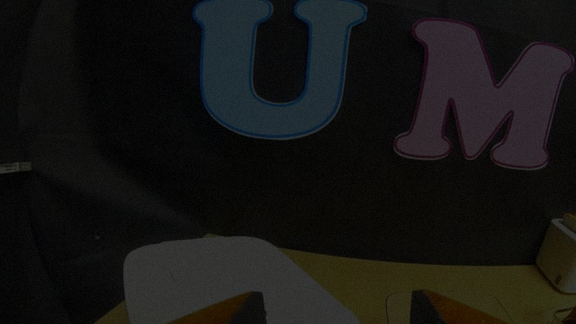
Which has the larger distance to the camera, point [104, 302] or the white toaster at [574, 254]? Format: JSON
{"estimate": "point [104, 302]"}
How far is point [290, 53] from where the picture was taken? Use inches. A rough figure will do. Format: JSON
{"estimate_in": 21}
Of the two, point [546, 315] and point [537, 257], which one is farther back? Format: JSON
{"estimate": "point [537, 257]"}
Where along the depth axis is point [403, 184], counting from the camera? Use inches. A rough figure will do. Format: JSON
{"estimate_in": 24}
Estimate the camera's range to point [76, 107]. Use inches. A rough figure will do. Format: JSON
{"estimate_in": 26}
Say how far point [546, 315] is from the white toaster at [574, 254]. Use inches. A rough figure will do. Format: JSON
{"estimate_in": 7}
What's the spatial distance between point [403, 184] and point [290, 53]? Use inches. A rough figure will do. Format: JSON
{"estimate_in": 15}
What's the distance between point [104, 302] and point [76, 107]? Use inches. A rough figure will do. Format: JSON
{"estimate_in": 24}
